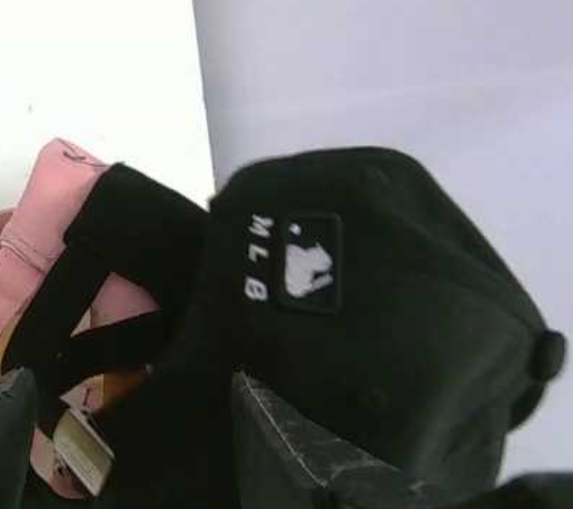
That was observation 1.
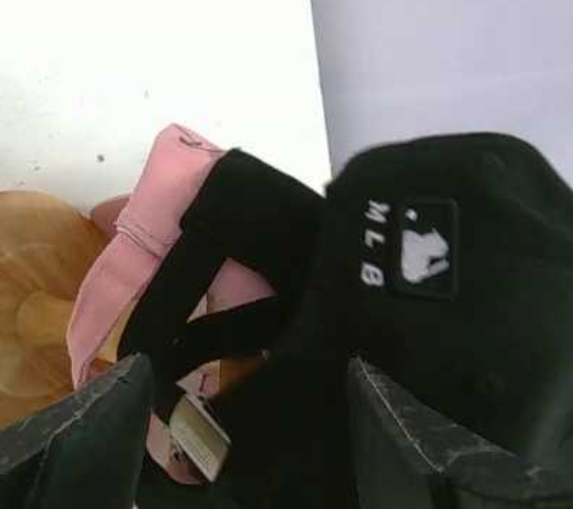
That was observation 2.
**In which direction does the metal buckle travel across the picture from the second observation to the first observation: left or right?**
Left

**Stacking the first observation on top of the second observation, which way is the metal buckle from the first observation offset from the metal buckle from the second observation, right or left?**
Left

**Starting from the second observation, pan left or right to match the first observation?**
Right

